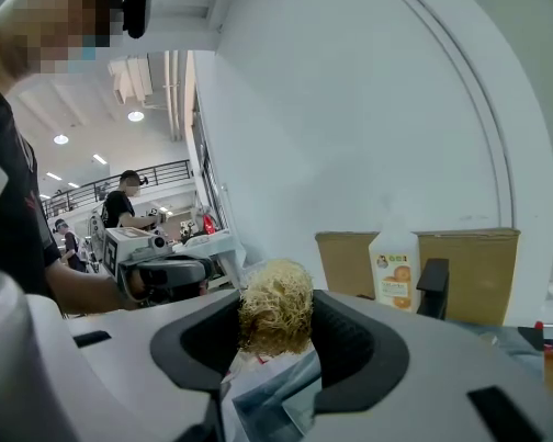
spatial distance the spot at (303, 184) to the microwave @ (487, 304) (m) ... Not in the image.
scrubber pixel ... (277, 307)
